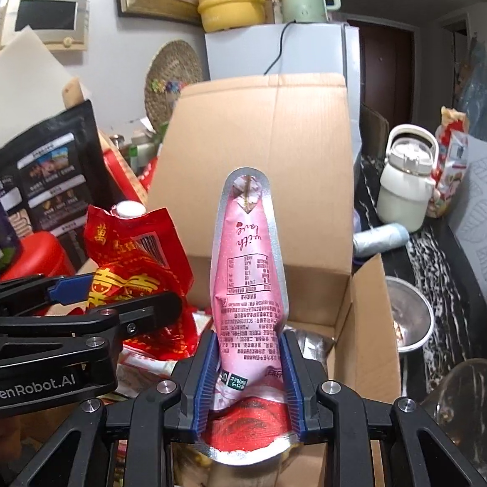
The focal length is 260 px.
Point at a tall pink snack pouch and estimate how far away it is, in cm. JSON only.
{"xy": [248, 285], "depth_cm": 11.9}
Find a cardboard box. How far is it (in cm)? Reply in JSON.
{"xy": [285, 126], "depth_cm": 25.0}
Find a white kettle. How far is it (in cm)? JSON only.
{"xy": [407, 184], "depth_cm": 34.1}
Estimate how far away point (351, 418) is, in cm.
6.1
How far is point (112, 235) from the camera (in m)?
0.14
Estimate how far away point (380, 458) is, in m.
0.09
